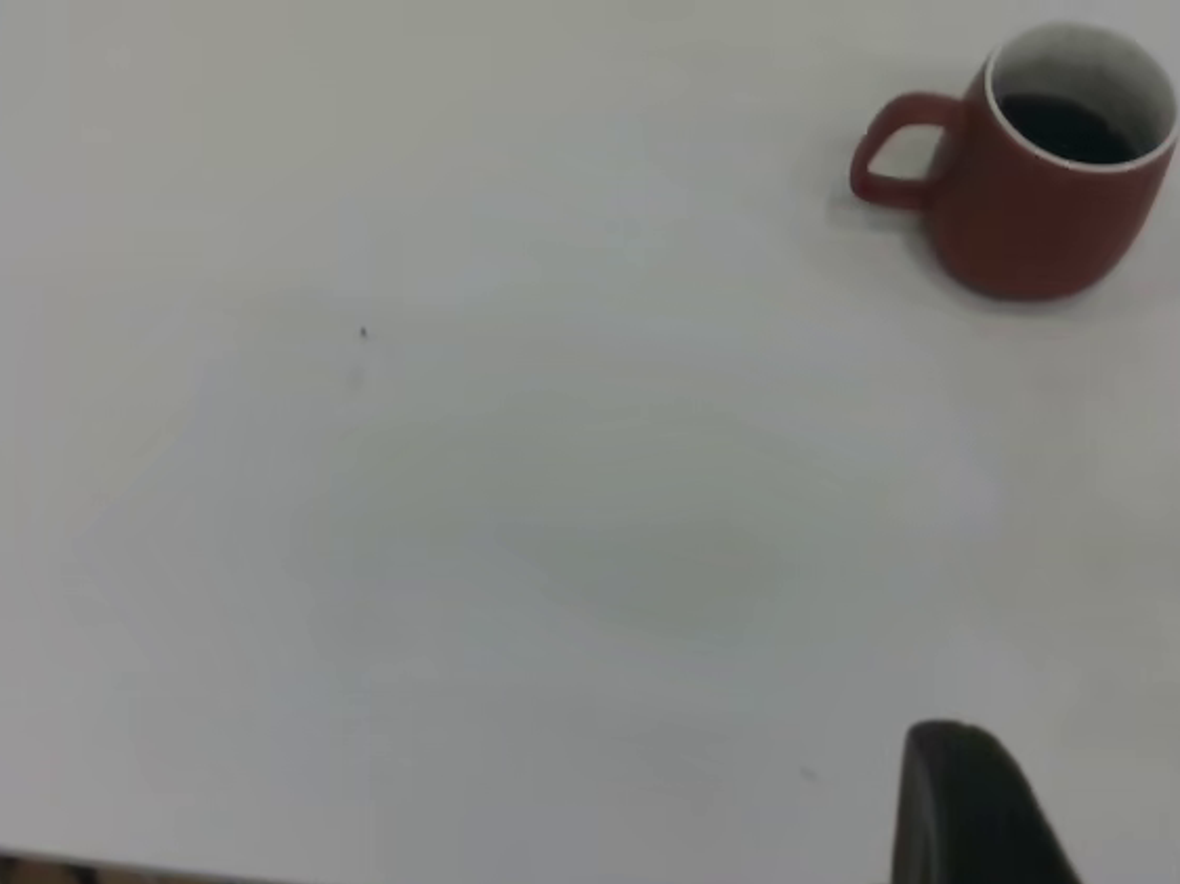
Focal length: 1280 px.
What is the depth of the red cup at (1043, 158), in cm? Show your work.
Physical size ≈ 9.2 cm
Edges: (966, 94), (1135, 235)
Apparent size = √((1135 − 966)² + (235 − 94)²) = 220 px
Distance from the camera = focal length × physical size ÷ apparent size = 1280 × 9.2 ÷ 220 = 53.5 cm
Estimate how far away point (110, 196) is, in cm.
57.9
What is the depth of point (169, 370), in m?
0.539
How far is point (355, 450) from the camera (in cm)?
52.5
